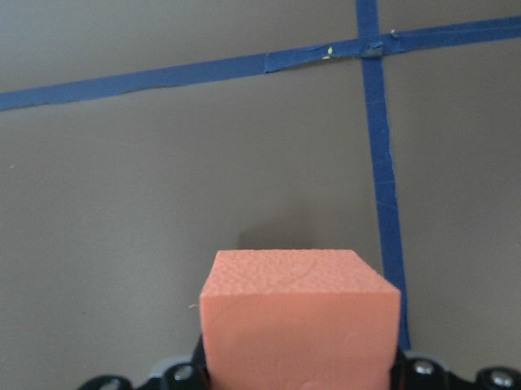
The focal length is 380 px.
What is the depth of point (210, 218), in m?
0.189
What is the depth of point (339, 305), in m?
0.111
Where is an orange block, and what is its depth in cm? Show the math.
Position in the image: (299, 318)
Endpoints: (201, 319), (398, 319)
Apparent size = 398 − 201 = 197 px
True size ≈ 5.8 cm
Depth = focal length × true size ÷ apparent size = 380 × 5.8 ÷ 197 = 11.2 cm
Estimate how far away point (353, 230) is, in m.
0.184
